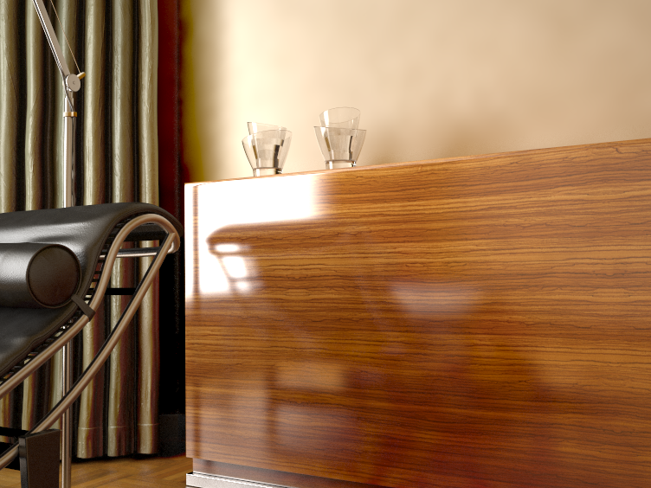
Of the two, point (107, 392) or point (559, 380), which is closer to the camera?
point (559, 380)

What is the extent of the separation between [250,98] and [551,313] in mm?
1482

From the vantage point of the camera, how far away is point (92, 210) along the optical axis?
1755mm

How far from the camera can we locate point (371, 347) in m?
1.97

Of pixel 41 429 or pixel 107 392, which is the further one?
pixel 107 392

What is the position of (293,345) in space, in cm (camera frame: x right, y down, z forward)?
(-8, 28, 210)

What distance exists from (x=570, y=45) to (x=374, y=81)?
65cm

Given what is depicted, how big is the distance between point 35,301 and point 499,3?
5.05 feet

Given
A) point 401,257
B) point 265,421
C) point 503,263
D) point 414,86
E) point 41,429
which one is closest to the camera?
point 41,429

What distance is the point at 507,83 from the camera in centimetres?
222

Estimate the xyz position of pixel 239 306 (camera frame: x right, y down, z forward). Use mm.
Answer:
(-244, 178, 2209)

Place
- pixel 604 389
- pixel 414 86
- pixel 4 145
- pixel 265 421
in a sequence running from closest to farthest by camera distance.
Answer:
pixel 604 389
pixel 265 421
pixel 414 86
pixel 4 145

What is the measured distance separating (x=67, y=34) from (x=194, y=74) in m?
0.47

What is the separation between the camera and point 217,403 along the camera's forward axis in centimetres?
225

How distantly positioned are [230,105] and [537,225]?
4.75 feet

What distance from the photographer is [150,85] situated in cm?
273

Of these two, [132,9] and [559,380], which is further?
[132,9]

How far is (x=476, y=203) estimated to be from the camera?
1810mm

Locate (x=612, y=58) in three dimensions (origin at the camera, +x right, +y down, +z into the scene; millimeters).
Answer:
(795, -514, 2055)

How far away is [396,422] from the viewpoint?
193 cm

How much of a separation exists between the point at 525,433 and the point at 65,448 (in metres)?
1.27

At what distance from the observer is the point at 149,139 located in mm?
2715

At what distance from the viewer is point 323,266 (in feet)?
6.73
